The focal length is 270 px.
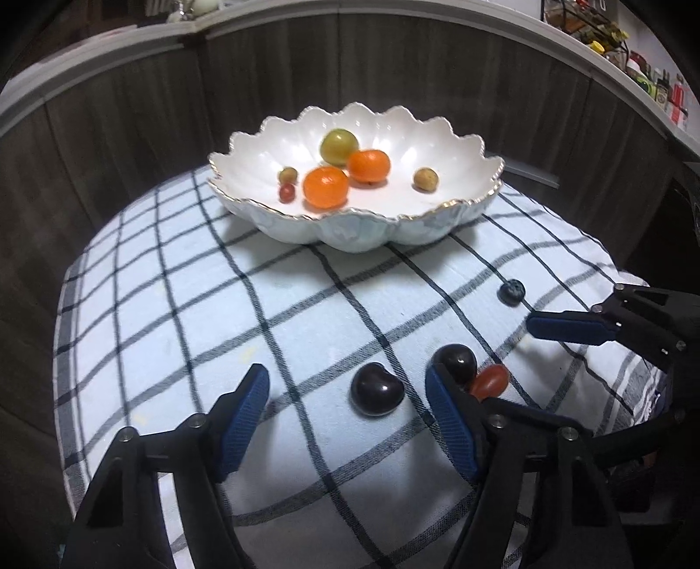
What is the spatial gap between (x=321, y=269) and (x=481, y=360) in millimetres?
133

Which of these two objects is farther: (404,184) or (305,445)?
(404,184)

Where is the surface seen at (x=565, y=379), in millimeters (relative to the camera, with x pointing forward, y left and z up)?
(137, -155, -58)

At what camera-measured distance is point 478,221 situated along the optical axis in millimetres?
245

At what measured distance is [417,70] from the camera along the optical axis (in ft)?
1.337

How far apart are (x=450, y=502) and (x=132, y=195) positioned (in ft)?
2.220

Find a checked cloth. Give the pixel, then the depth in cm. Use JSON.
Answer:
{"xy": [175, 315], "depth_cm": 17.7}

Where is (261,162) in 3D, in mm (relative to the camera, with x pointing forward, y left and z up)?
(271, 98, 155)

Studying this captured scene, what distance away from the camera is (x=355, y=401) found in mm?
129

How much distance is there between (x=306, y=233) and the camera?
0.168 m

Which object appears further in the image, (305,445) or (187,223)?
(187,223)

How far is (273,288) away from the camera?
0.638 ft

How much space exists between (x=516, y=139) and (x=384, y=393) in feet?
2.174

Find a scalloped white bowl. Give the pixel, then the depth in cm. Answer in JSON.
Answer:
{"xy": [245, 149], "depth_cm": 25.5}

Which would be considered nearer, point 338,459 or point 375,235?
point 338,459

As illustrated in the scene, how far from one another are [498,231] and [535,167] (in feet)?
1.623

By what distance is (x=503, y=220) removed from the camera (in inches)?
9.67

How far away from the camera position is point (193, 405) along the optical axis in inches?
5.33

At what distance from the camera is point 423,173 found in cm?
25.2
